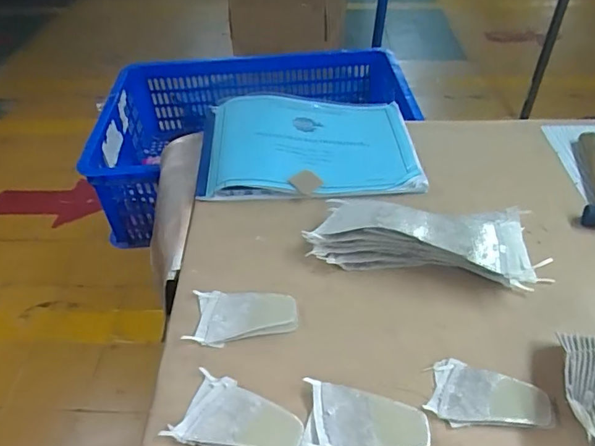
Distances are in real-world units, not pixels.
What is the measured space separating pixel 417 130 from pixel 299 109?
171mm

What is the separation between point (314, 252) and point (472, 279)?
0.546 feet

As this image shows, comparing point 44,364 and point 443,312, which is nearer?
point 443,312

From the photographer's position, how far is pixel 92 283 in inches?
53.71

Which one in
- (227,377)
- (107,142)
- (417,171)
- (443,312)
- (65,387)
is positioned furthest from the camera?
(65,387)

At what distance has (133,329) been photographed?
4.177ft

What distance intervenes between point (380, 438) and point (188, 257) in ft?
0.899

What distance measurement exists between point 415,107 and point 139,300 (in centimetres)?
89.5

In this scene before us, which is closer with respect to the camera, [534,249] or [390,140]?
[534,249]

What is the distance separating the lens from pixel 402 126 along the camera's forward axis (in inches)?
26.31

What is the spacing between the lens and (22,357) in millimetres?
1251

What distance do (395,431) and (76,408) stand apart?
1012 mm

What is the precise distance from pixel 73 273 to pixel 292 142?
101.5 centimetres

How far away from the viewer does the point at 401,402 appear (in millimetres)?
400

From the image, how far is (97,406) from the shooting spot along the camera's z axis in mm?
1148

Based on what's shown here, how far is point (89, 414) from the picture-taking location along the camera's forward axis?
1138mm

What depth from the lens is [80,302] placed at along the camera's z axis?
4.395 ft

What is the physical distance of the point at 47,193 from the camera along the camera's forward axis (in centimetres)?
157.9

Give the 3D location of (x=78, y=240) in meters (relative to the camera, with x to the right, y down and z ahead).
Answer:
(-0.671, 0.054, 1.470)

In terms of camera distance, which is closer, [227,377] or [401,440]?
[401,440]

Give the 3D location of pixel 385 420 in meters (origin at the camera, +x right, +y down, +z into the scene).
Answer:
(0.071, 0.159, 0.385)

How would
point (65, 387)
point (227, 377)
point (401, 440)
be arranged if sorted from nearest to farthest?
point (401, 440)
point (227, 377)
point (65, 387)

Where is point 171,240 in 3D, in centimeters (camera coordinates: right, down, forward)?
(-14.5, 2.0, 55.2)
